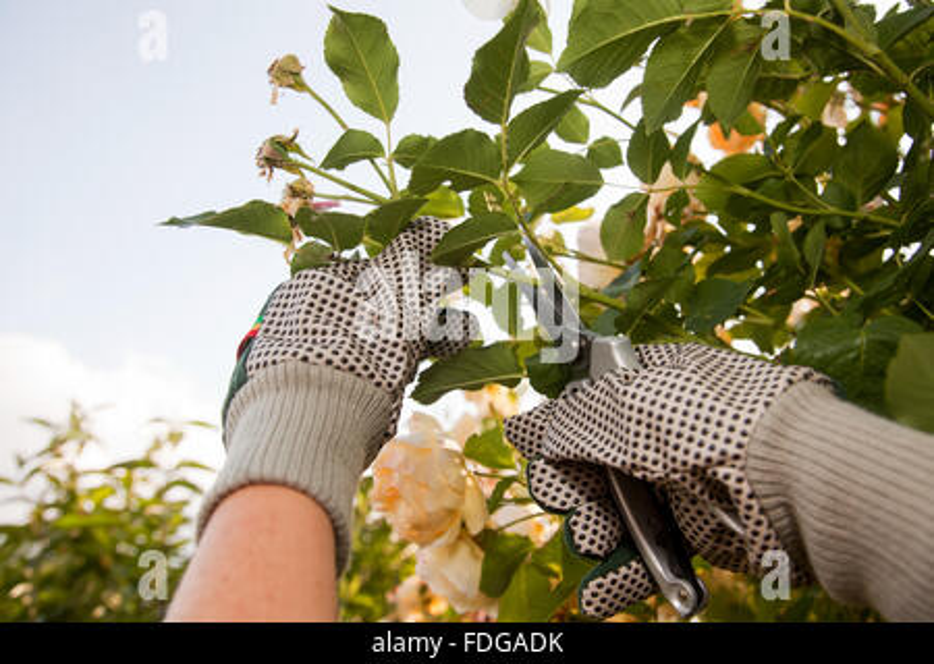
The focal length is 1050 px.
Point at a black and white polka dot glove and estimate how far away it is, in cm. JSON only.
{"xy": [337, 372], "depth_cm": 49.6}
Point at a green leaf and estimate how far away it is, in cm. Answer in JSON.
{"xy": [243, 220], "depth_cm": 50.0}
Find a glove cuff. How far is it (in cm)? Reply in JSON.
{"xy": [304, 438], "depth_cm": 45.4}
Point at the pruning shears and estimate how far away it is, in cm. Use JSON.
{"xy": [623, 486], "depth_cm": 47.2}
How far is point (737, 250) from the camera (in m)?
0.608
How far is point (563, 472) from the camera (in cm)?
49.7
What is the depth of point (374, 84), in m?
0.511
